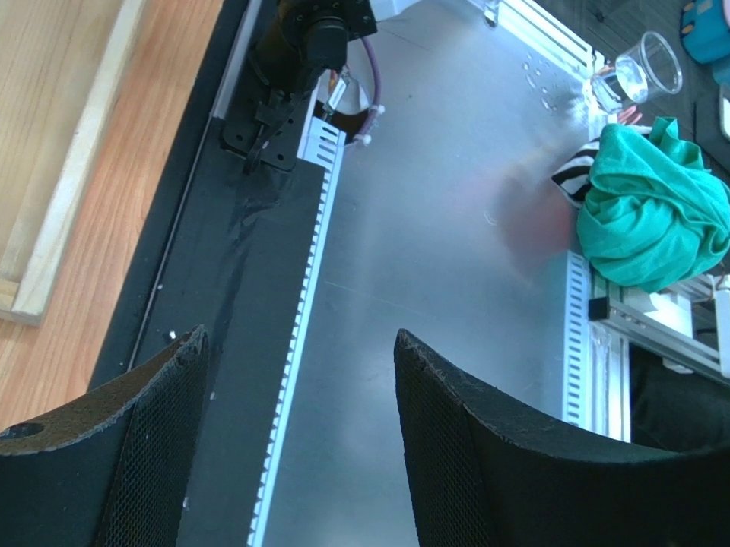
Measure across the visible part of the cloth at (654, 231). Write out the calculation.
True size ≈ 18.4 cm
Endpoints: (640, 287), (678, 138)
Size in pixels = √((678 - 640)² + (287 - 138)²) = 154 px
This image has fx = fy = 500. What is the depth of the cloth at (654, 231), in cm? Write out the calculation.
Distance from the camera = focal length × true size / size in pixels = 500 × 18.4 / 154 = 59.7 cm
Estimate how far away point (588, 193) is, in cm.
58.6
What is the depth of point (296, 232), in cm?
44.1
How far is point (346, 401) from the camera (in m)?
0.429
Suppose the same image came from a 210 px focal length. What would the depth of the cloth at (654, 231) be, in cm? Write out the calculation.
Distance from the camera = focal length × true size / size in pixels = 210 × 18.4 / 154 = 25.1 cm
